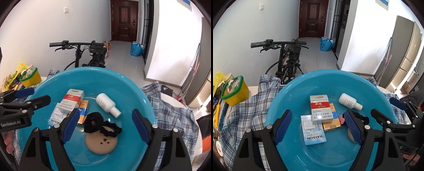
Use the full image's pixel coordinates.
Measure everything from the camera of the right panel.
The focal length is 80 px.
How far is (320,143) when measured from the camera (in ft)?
0.62

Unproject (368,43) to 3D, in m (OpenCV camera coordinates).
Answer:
(0.905, -0.825, 1.080)

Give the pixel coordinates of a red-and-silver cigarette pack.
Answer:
(320, 106)

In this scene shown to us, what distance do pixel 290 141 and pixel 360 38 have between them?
1.52m

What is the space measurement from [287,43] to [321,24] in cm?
341.3

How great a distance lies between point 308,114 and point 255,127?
189 mm

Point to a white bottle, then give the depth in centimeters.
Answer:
(348, 102), 25.4 centimeters

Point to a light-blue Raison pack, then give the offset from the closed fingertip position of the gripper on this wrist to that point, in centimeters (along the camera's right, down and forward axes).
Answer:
(313, 132), offset (-1.3, 8.0, 5.9)

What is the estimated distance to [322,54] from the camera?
2.16m

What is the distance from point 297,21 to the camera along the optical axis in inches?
92.63

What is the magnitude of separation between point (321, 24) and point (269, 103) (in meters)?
3.87

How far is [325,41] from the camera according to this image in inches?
82.88

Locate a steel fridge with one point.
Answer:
(404, 52)

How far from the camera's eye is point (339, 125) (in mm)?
212

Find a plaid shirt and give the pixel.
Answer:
[246, 111]

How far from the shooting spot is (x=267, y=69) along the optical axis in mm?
1017

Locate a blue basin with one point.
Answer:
[331, 73]

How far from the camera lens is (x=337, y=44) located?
2.07 metres

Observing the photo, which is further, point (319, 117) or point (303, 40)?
point (303, 40)

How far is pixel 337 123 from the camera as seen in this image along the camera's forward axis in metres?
0.22

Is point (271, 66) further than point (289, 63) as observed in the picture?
No

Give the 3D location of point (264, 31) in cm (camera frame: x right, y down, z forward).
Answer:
(-72.2, -76.9, 68.7)

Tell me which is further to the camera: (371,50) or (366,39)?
(371,50)
